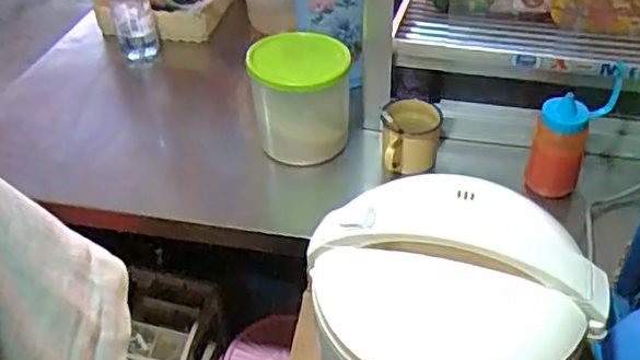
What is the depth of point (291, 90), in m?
0.861
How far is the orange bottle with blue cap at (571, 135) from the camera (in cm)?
85.0
